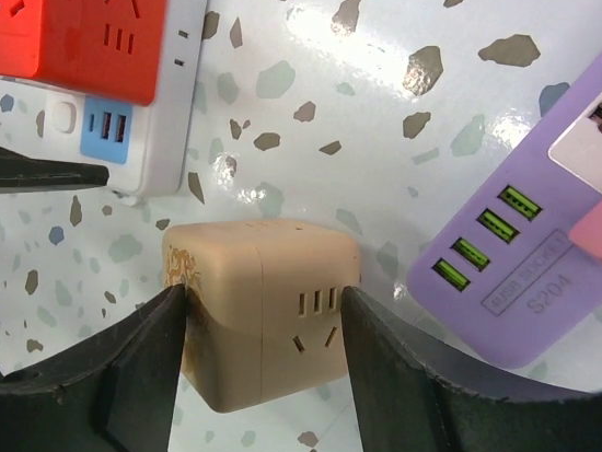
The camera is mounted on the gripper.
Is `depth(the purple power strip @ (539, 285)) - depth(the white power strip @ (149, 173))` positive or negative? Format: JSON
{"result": "negative"}
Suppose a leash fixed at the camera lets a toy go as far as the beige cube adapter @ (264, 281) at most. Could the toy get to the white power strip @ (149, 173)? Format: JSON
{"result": "no"}
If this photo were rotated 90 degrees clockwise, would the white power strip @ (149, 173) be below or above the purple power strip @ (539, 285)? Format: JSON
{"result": "above"}
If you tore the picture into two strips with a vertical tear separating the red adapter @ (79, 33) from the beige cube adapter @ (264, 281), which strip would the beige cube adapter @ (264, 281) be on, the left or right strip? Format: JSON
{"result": "right"}
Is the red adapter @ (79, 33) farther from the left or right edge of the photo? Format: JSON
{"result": "right"}
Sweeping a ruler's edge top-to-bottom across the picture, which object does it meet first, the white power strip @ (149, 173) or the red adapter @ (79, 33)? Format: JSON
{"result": "the red adapter"}
